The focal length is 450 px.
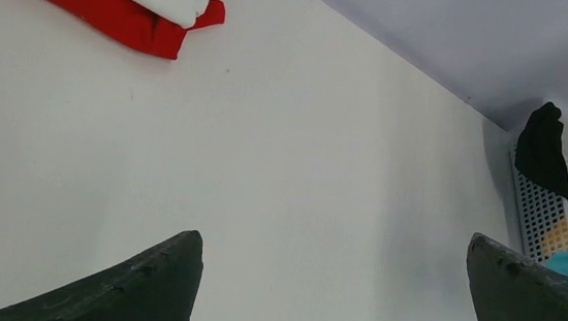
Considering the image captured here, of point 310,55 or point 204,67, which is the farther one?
point 310,55

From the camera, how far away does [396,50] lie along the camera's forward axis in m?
0.72

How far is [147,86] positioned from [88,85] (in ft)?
0.17

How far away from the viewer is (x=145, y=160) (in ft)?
1.33

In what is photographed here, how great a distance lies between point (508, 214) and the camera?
2.363ft

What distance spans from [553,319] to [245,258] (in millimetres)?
354

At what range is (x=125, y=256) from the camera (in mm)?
362

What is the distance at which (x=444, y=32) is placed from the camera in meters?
0.68

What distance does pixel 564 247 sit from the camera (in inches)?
24.44

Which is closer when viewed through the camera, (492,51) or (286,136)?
(286,136)

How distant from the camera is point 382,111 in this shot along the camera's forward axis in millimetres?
628

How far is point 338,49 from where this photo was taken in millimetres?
627

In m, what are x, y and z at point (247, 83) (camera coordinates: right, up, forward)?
(-0.039, 0.086, 0.507)

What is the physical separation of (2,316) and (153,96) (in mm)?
369

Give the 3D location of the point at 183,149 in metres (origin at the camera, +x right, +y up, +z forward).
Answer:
(-0.093, 0.010, 0.429)

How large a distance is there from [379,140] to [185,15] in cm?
29.9

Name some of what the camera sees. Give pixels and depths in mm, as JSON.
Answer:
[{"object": "black t-shirt", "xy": [543, 148], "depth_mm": 679}]
